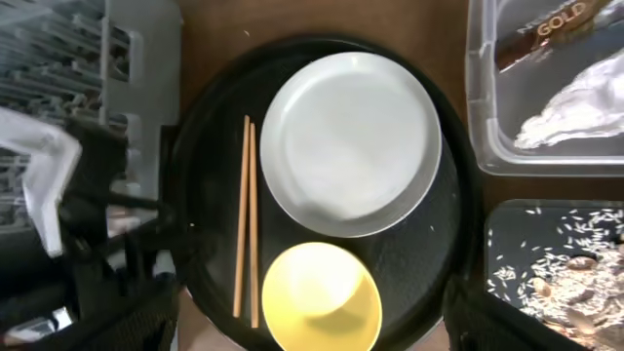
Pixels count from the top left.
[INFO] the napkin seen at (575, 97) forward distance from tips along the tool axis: 176mm.
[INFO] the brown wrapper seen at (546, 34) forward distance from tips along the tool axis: 199mm.
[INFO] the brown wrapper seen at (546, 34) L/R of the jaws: Right.
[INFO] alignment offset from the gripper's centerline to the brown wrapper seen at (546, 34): Right: 185mm and up: 69mm.
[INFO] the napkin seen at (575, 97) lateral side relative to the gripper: Right.
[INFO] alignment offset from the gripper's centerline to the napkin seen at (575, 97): Right: 206mm and up: 24mm.
